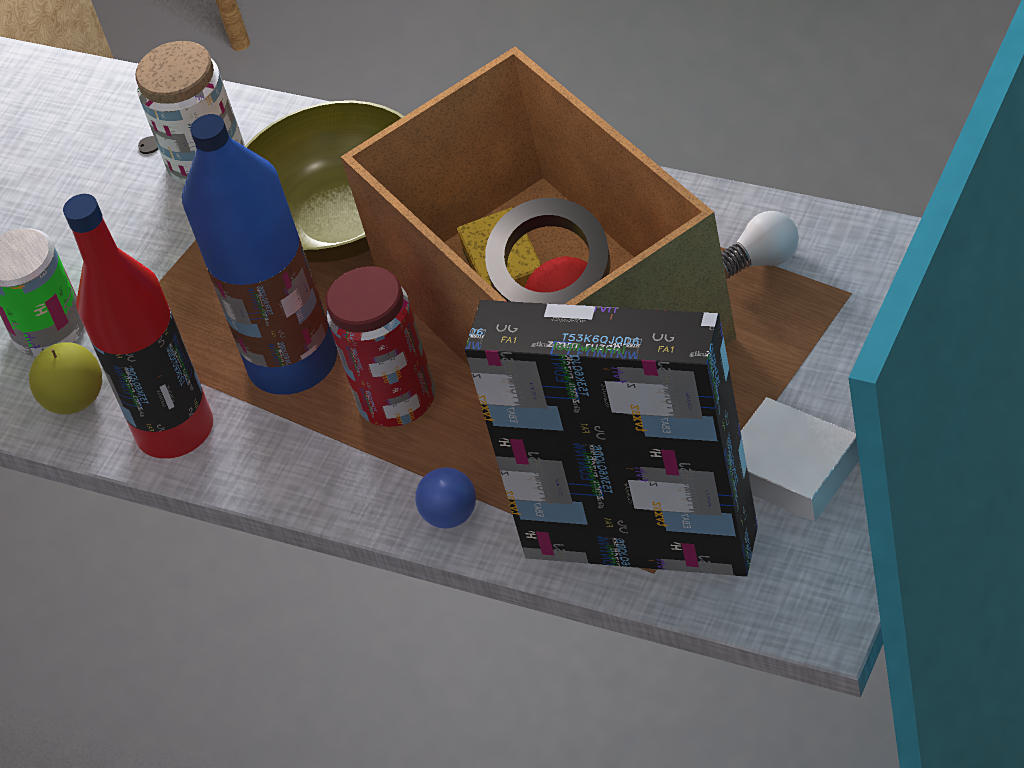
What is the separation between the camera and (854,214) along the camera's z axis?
2622 mm

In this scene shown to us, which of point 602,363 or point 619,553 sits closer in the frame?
point 602,363

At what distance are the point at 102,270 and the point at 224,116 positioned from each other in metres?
0.39

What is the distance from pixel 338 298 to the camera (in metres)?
2.46

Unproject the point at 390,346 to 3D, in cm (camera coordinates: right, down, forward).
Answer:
(-10.8, -3.3, 246.7)

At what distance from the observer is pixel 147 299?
2.44 meters

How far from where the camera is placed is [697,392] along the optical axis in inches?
86.30

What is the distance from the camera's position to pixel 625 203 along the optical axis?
2569 millimetres

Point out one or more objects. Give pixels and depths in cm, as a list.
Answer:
- bulb (762, 243): 256.3 cm

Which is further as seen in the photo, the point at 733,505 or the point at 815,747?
the point at 815,747

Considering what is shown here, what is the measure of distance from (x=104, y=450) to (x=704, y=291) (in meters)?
0.58

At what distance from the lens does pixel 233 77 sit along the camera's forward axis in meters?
3.97

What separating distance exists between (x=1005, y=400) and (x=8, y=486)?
1.62m

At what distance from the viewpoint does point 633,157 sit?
2487 mm

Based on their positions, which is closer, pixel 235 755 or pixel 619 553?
pixel 619 553

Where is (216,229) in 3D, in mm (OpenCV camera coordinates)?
(-258, -135, 2432)

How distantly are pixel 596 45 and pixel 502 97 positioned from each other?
1.28 metres

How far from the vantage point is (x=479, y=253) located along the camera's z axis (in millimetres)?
2623
